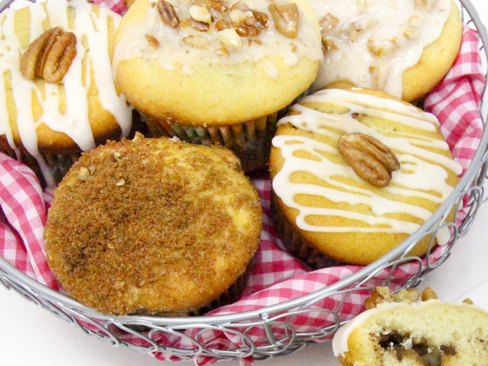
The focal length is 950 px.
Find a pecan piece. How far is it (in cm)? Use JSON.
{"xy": [368, 157], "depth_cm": 34.2}
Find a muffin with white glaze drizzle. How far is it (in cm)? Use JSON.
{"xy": [357, 175], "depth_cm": 34.4}
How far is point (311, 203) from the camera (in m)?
0.341
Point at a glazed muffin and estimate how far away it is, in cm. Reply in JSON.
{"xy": [152, 226], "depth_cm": 32.5}
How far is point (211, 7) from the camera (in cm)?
35.0
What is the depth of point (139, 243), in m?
0.323
